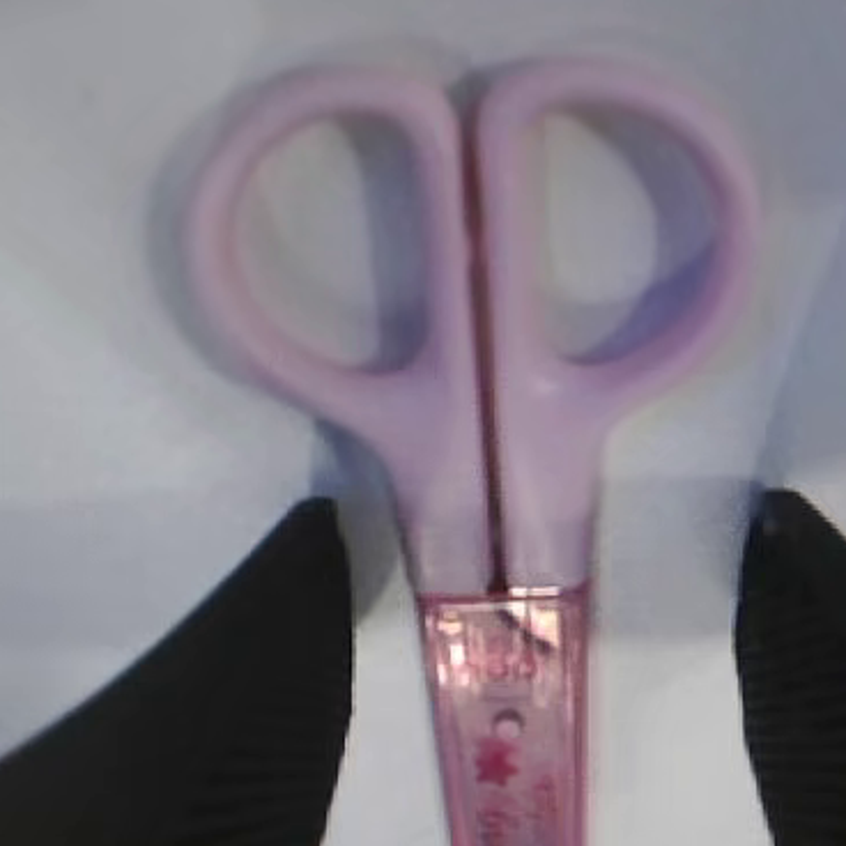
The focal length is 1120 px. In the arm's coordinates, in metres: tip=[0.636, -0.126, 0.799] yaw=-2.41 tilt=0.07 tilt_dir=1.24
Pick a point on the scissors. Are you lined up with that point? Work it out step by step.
Scissors: at (493, 368)
Where the gripper would land: (538, 527)
Offset right in the image ≈ -0.005 m
Offset up in the image ≈ 0.022 m
Image right, in the arm's axes = (cos(yaw), sin(yaw)) = (cos(-2.41), sin(-2.41)) = (-0.744, -0.668)
Image up, in the arm's axes = (-sin(yaw), cos(yaw)) = (0.668, -0.744)
Move = offset right * image right + offset up * image up = -0.005 * (-0.744, -0.668) + 0.022 * (0.668, -0.744) = (0.018, -0.013) m
New position = tip + move = (0.636, -0.126) + (0.018, -0.013) = (0.654, -0.139) m
Length of the move = sqrt(0.018^2 + (-0.013)^2) = 0.022 m
Lined up (within 0.02 m)? 0.022 >= 0.02, so no
